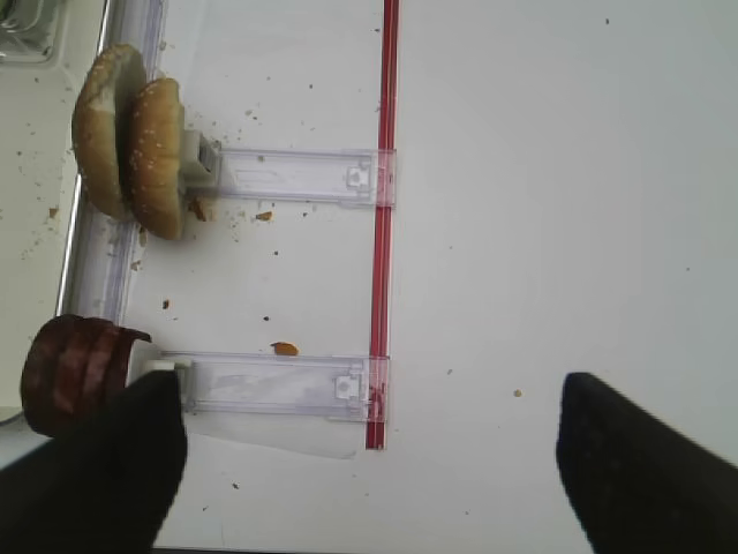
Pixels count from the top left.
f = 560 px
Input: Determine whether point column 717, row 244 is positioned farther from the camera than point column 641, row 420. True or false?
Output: true
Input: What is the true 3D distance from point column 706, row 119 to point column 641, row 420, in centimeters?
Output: 36.9 centimetres
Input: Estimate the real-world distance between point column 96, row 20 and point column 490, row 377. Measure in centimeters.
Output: 35.7 centimetres
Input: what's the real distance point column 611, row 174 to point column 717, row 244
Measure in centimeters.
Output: 8.0 centimetres
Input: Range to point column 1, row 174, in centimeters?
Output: 36.3 centimetres
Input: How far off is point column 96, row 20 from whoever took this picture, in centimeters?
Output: 39.1 centimetres
